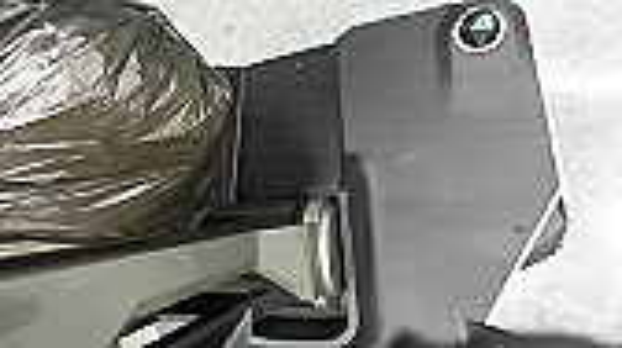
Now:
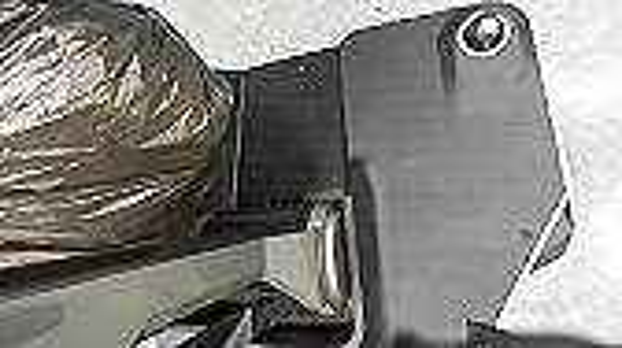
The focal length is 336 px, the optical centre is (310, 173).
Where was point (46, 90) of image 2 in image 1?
[46, 86]
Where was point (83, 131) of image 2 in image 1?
[83, 124]
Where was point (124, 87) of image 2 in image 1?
[123, 82]
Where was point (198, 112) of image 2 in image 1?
[194, 108]
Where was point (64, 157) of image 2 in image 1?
[65, 150]
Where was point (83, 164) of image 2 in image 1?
[83, 157]
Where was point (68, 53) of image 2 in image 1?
[68, 49]
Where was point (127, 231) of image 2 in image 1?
[127, 224]
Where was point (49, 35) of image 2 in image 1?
[50, 31]
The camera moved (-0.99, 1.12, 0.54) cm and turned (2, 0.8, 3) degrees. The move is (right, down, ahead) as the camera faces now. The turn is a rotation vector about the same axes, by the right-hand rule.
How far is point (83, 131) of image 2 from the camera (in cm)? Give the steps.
Match in image 1: (83, 124)
Lens distortion: small
With the camera's turn undone = (83, 124) rotated by (-2, -0.8, -3) degrees = (75, 148)
Disparity in y = 148 - 131 = 17 px
Pixels from centre = 148 - 173 = -25 px
Depth = (focal length * move down - pixels from centre * move ahead) / disparity = (336 * 1.12 - (-25) * 0.54) / 17 = (376.32 - (-13.5)) / 17 = 389.82 / 17 = 22.9 cm
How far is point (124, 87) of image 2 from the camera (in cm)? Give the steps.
Match in image 1: (123, 82)
Lens distortion: small
With the camera's turn undone = (123, 82) rotated by (-2, -0.8, -3) degrees = (114, 104)
Disparity in y = 104 - 87 = 17 px
Pixels from centre = 104 - 173 = -69 px
Depth = (focal length * move down - pixels from centre * move ahead) / disparity = (336 * 1.12 - (-69) * 0.54) / 17 = (376.32 - (-37.26)) / 17 = 413.58 / 17 = 24.3 cm
